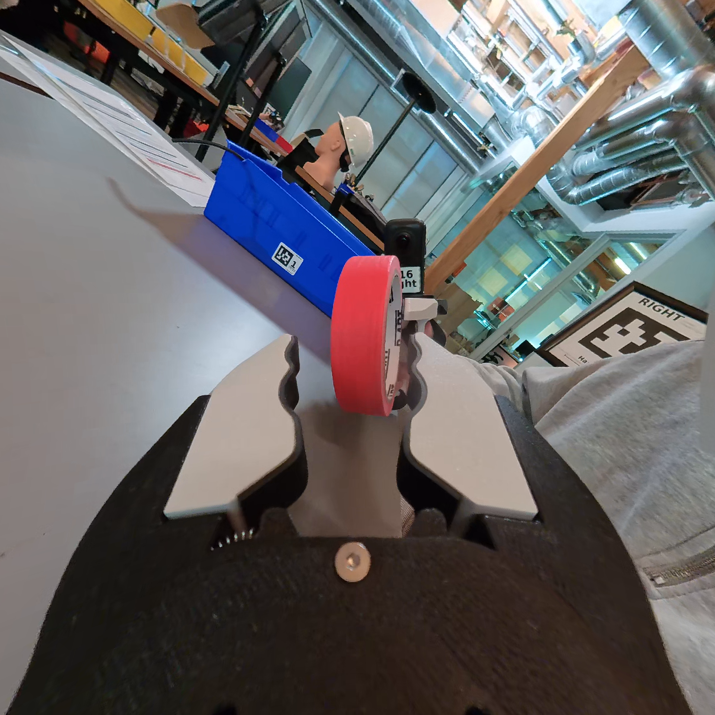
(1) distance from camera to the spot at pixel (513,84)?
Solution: roughly 144.9 in
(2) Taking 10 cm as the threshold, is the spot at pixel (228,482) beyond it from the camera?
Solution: no
